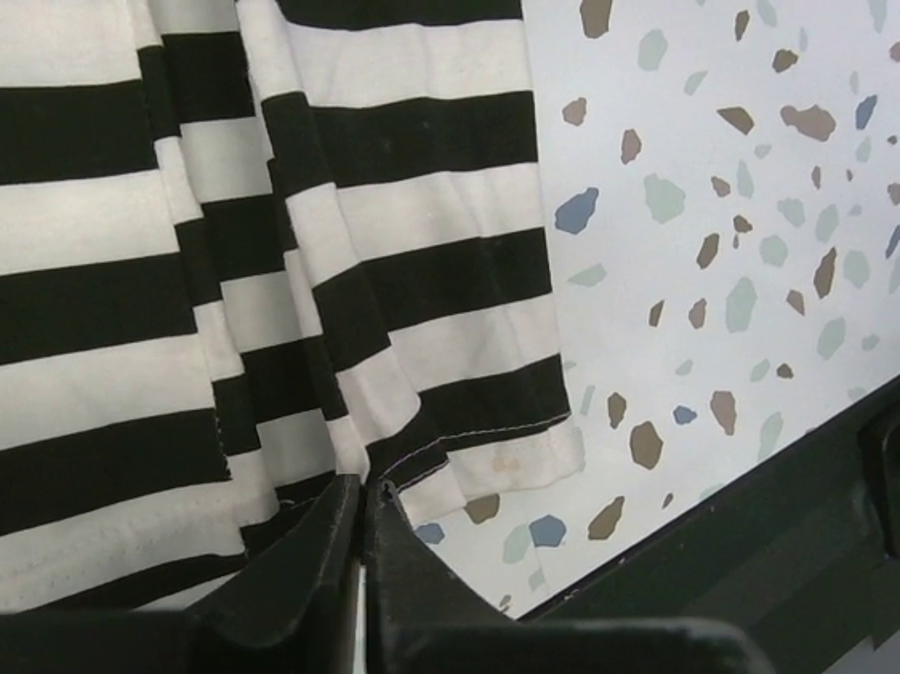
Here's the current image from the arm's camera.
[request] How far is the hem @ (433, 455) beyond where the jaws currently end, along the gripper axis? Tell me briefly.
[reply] About 15 millimeters along the axis.
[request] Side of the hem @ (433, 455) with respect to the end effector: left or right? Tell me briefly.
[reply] My answer: right.
